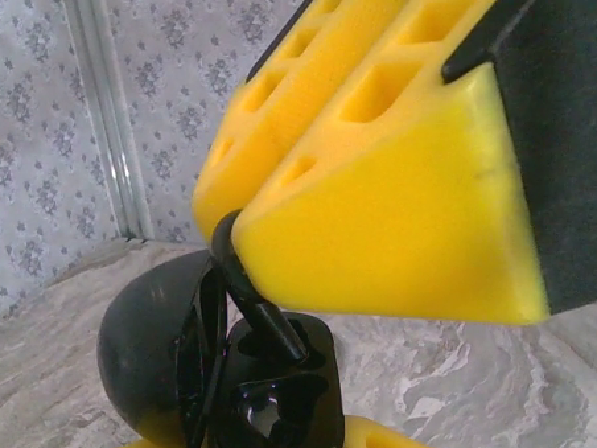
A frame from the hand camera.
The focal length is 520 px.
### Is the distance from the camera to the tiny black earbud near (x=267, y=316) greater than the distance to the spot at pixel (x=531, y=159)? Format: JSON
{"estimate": true}

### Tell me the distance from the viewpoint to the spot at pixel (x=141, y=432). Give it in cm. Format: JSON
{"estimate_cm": 6.8}

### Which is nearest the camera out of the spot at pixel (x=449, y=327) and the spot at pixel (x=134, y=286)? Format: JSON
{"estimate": "spot at pixel (x=134, y=286)"}

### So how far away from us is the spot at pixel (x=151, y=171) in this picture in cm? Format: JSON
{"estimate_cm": 82.2}

